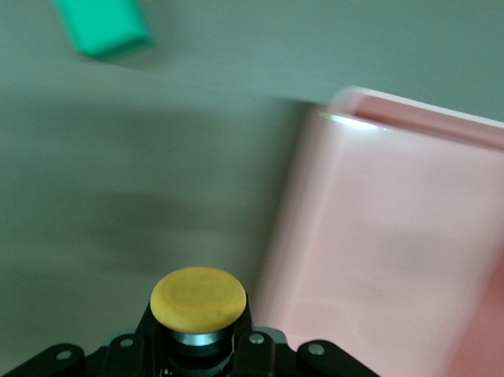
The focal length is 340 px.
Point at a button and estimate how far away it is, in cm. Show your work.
Pixel: (198, 302)
Endpoints: (150, 300), (246, 300)
Apparent span = 246 - 150 = 96 px
Real span: about 3.9 cm
Depth = focal length * real span / apparent span = 340 * 3.9 / 96 = 13.8 cm
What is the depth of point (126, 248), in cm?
35.3
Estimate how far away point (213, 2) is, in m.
0.299
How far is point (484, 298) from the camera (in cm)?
35.2
